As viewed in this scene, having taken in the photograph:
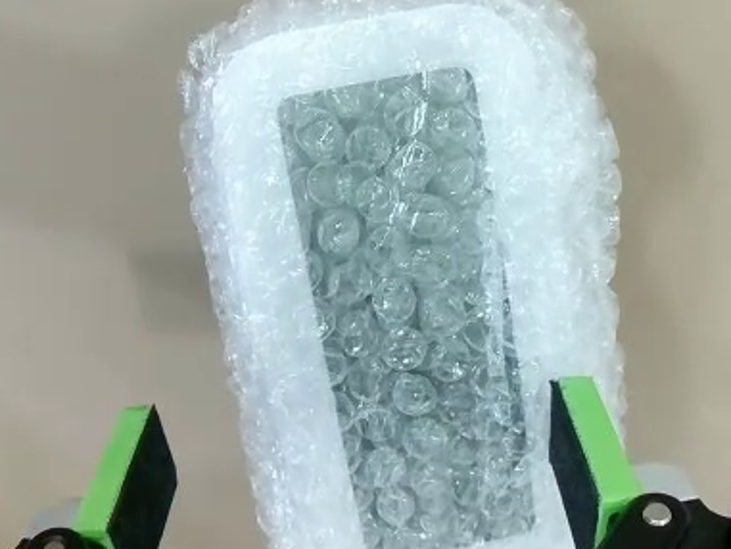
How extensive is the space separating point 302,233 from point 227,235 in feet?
0.053

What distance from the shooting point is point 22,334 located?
22.7 centimetres

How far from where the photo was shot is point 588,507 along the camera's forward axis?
11.7 cm

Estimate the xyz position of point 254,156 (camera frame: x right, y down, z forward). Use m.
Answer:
(-0.023, -0.024, 0.139)

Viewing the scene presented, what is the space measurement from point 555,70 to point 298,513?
11.2 cm

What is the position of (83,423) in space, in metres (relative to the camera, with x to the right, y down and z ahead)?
(-0.103, 0.056, 0.239)

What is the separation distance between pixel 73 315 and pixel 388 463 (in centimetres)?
12.8

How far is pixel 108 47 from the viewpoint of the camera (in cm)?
18.7

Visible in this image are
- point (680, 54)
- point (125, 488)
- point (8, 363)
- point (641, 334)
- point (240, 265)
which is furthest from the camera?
point (8, 363)

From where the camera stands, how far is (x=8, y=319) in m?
0.225

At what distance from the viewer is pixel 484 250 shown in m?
0.140

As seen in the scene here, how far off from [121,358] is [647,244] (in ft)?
0.568

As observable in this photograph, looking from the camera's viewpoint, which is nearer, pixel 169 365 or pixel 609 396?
pixel 609 396

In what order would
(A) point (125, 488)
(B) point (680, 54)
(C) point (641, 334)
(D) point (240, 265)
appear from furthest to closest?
(C) point (641, 334), (B) point (680, 54), (D) point (240, 265), (A) point (125, 488)

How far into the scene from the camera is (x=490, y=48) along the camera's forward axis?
0.132 metres

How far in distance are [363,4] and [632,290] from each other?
0.407 ft

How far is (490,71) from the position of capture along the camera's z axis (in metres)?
0.133

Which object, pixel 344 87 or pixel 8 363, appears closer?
pixel 344 87

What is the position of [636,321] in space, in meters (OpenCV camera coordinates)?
(0.085, 0.016, 0.208)

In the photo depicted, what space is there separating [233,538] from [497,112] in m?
0.195

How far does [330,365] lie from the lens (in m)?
0.147

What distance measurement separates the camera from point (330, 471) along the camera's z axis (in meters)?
0.152

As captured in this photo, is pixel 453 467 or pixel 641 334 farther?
pixel 641 334
